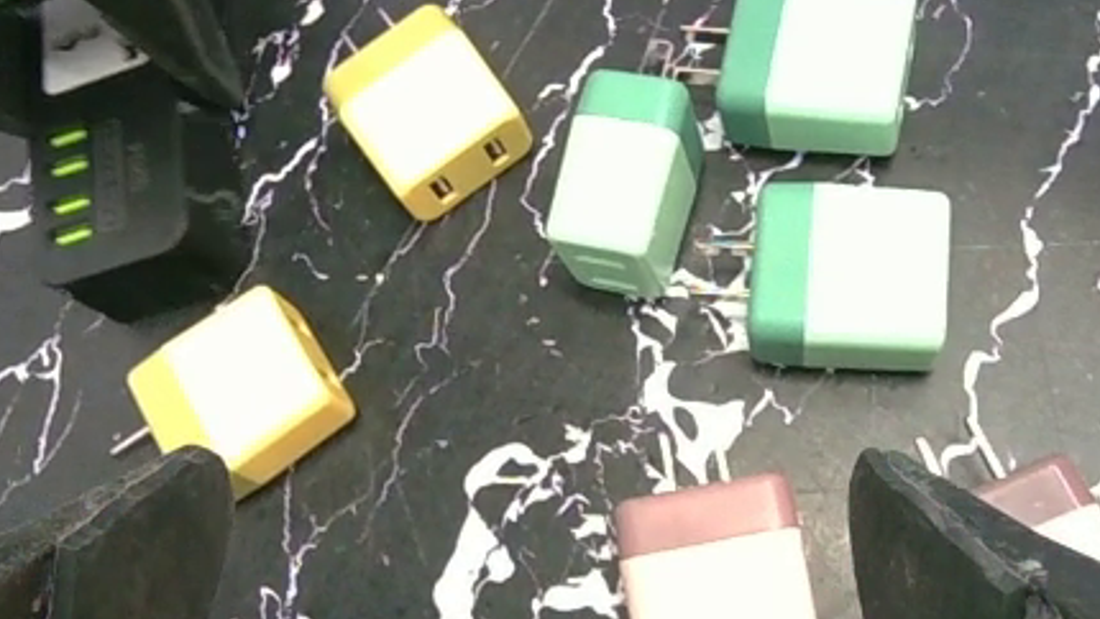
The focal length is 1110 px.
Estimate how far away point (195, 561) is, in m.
0.137
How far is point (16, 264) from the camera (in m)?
0.344
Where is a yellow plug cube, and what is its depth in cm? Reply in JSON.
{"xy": [425, 108], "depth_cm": 29.7}
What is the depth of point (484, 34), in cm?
33.2
